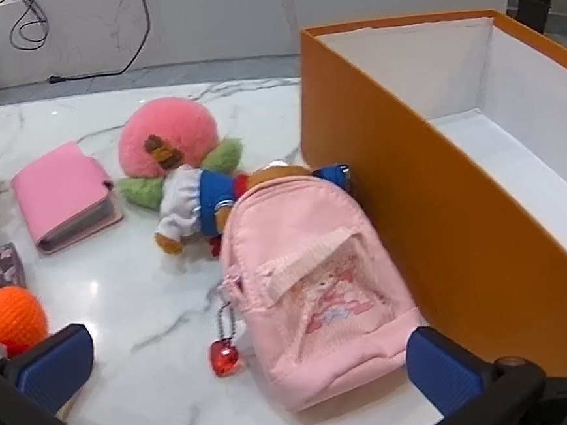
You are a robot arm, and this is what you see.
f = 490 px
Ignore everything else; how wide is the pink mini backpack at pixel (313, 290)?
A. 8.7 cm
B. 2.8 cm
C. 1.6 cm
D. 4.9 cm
A
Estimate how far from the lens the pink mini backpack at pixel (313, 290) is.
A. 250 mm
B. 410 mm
A
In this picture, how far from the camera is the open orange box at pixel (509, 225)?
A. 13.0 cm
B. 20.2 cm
B
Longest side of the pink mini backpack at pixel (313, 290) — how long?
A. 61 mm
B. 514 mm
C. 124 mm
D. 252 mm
C
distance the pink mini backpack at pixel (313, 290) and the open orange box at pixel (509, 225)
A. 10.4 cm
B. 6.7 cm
A
